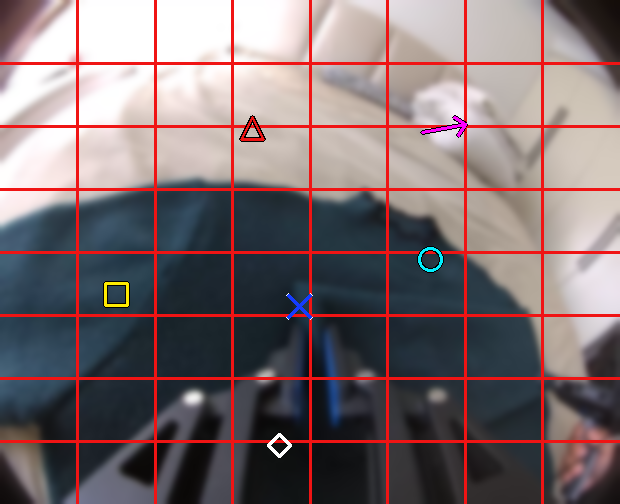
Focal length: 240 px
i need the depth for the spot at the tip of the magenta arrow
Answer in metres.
0.738 m
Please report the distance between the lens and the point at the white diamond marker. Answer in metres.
0.087 m
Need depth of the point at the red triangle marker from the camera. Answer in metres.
0.248 m
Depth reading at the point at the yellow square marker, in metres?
0.089 m
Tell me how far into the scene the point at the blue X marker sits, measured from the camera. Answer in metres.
0.131 m
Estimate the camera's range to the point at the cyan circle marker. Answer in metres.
0.223 m
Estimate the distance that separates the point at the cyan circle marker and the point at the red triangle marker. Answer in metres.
0.254 m
